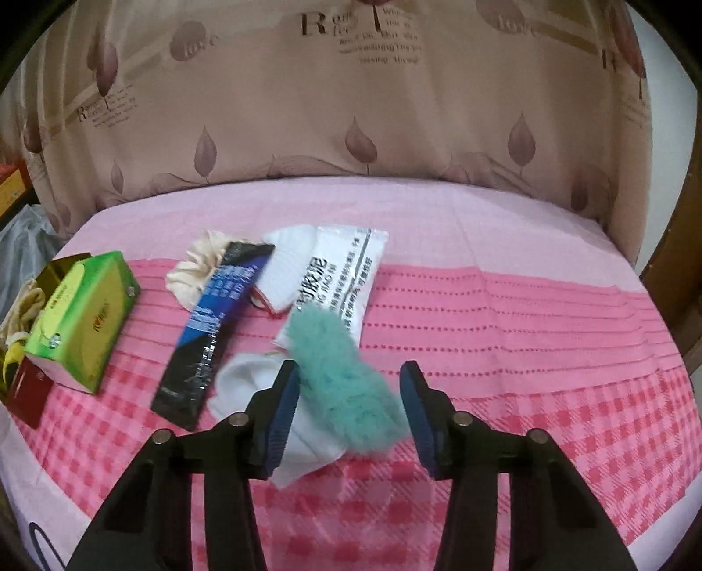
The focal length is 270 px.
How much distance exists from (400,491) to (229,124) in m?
0.508

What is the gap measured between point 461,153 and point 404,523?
43.8 cm

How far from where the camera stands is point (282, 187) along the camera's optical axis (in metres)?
0.390

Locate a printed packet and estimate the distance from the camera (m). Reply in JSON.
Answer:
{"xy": [342, 281], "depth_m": 0.200}

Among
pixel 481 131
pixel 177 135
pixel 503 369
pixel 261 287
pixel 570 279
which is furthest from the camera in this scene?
pixel 177 135

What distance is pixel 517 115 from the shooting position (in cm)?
28.3

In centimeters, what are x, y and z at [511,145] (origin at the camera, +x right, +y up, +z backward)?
(25.7, 24.3, -32.4)

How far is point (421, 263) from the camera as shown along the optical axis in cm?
25.8

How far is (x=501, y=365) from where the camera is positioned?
175 millimetres

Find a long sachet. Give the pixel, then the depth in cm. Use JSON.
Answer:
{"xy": [215, 330], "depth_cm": 17.9}

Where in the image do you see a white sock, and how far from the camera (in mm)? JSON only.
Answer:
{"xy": [307, 422], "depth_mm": 119}

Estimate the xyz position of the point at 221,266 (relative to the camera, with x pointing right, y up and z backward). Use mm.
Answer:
(-115, 28, -222)

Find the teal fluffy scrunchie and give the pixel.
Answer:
[342,378]

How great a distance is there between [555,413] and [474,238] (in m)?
0.211

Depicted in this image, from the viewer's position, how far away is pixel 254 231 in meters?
0.305

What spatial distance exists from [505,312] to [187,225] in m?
0.411

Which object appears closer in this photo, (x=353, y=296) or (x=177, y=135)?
(x=353, y=296)

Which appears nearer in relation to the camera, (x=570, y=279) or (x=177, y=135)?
(x=570, y=279)

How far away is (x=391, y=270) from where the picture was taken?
9.85 inches

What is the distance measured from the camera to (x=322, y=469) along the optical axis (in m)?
0.132

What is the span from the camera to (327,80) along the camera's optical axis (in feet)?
0.947
